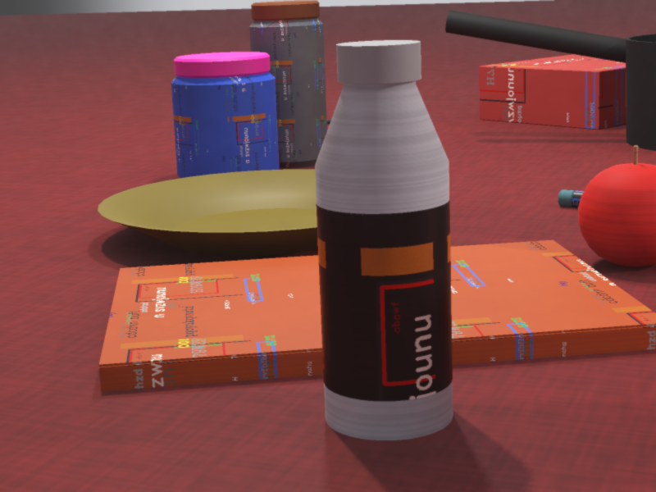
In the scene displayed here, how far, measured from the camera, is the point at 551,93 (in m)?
1.224

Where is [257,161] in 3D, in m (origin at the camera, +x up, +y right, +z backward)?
(0.069, -0.057, -0.954)

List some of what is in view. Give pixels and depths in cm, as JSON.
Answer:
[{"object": "book", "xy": [284, 321], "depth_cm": 54.0}, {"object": "jar", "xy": [224, 113], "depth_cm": 93.6}]

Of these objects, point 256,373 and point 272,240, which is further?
point 272,240

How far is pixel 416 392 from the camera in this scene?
42.6 centimetres

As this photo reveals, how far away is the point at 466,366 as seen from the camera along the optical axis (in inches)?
19.81

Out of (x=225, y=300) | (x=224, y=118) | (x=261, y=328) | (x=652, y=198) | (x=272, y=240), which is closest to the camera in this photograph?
(x=261, y=328)

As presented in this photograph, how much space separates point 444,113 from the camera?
1.371 m

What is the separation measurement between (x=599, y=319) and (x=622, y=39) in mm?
624

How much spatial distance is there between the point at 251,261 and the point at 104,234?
17.5 cm

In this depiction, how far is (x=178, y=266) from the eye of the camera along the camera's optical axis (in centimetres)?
65.0

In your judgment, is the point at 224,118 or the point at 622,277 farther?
the point at 224,118

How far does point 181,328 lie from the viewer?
53.5cm

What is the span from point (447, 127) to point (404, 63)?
851 mm

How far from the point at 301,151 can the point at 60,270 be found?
0.366 meters

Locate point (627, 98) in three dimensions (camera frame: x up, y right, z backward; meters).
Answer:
(0.135, 0.275, -1.084)

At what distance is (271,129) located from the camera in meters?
0.963

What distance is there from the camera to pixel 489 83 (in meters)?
1.284
